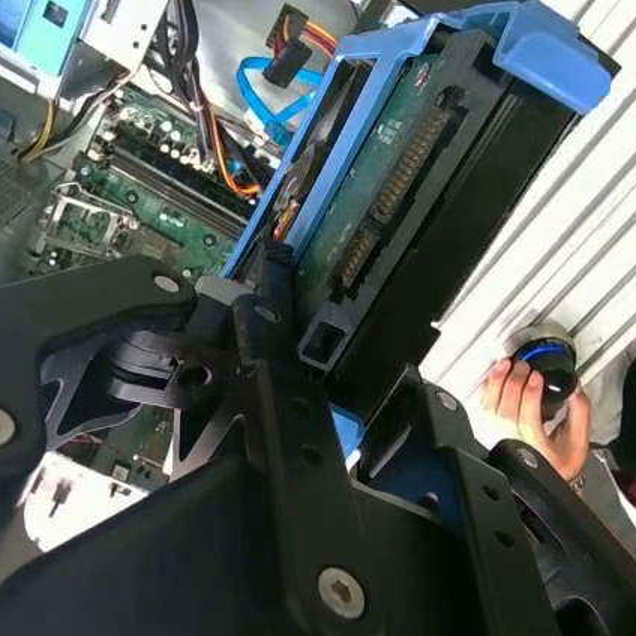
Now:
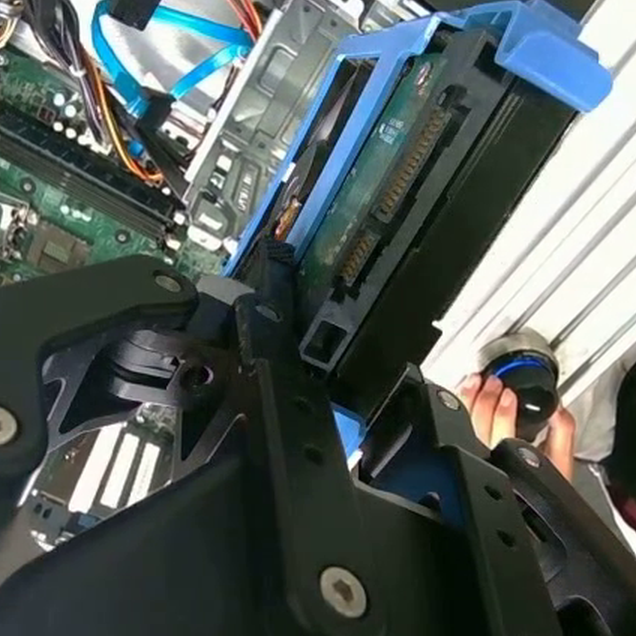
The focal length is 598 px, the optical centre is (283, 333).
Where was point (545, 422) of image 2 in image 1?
[563, 402]
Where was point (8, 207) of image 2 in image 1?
[115, 215]
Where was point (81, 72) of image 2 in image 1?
[200, 108]
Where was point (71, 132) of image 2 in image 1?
[175, 153]
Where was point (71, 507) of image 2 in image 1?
[166, 470]
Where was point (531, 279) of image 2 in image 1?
[554, 277]
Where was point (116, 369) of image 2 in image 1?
on the gripper
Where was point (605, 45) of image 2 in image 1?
[619, 82]
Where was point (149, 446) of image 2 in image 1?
hidden
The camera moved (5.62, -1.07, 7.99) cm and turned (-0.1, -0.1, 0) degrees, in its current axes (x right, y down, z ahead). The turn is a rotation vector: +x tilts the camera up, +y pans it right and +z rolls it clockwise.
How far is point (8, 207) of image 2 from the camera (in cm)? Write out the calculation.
Same point in image 1: (115, 215)
Lens distortion: small
Without the rotation = (115, 215) rotated by (0.1, 0.1, 0) degrees = (116, 214)
Shift in x = 116 − 8 = 108 px
Pixels from centre = 116 − 283 = -167 px
Depth = (focal length × move right − pixels from centre × move ahead) ÷ shift = (598 × 5.62 − (-167) × 7.99) ÷ 108 = (3360.76 − (-1334.33)) ÷ 108 = 4695.09 ÷ 108 = 43.5 cm
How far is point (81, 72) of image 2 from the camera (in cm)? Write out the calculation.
Same point in image 1: (200, 108)
Lens distortion: small
Without the rotation = (200, 108) rotated by (0.1, 0.1, 0) degrees = (201, 107)
Shift in x = 201 − 81 = 120 px
Pixels from centre = 201 − 283 = -82 px
Depth = (focal length × move right − pixels from centre × move ahead) ÷ shift = (598 × 5.62 − (-82) × 7.99) ÷ 120 = (3360.76 − (-655.18)) ÷ 120 = 4015.94 ÷ 120 = 33.5 cm
